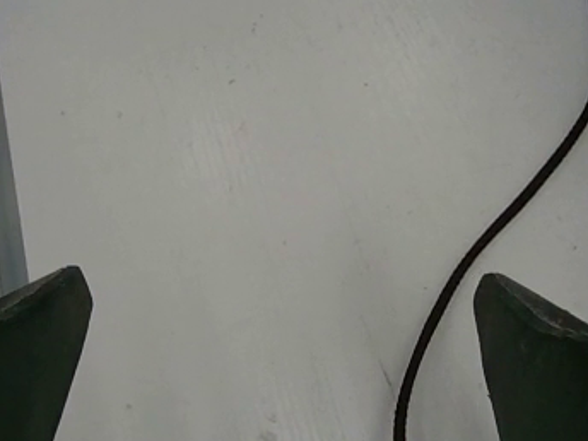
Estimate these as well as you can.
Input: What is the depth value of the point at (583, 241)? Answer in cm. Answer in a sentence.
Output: The depth is 26.6 cm.
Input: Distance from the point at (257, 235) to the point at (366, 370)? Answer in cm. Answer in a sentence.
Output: I'd say 8.1 cm.
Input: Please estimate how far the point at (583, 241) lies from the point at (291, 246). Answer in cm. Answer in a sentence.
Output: They're about 12.4 cm apart.
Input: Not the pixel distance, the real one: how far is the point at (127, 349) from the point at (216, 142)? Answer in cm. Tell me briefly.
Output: Around 10.9 cm.
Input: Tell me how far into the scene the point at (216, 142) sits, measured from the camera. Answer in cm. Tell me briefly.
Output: Maybe 33.6 cm.
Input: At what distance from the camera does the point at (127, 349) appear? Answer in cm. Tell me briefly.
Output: Looks like 31.3 cm.
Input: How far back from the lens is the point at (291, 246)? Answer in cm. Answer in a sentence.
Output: It's about 30.5 cm away.
